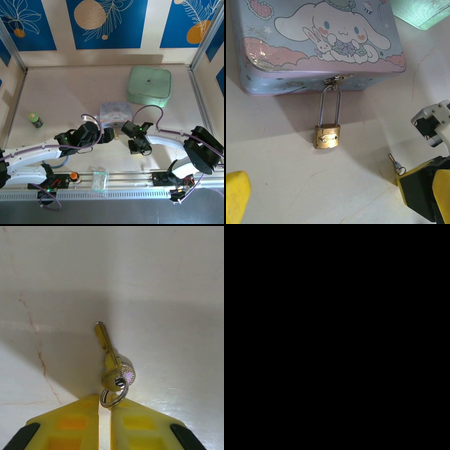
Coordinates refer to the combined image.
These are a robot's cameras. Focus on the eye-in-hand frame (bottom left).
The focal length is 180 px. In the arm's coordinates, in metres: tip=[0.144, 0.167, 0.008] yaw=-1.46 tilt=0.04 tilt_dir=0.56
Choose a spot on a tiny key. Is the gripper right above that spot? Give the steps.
Tiny key: pixel (110, 352)
Where the gripper would land: (104, 403)
Offset right in the image ≈ 0.002 m
Offset up in the image ≈ 0.031 m
Image right, in the arm's axes = (cos(yaw), sin(yaw)) = (cos(-1.46), sin(-1.46)) = (0.111, -0.994)
Image up, in the arm's axes = (-sin(yaw), cos(yaw)) = (0.994, 0.111)
Move = offset right · image right + offset up · image up = 0.002 · (0.111, -0.994) + 0.031 · (0.994, 0.111) = (0.031, 0.001) m
Goal = tip + move = (0.144, 0.167) + (0.031, 0.001) = (0.175, 0.168) m
Length of the move = √(0.031² + 0.001²) = 0.031 m
Lined up (within 0.02 m)? 0.031 ≥ 0.02, so no
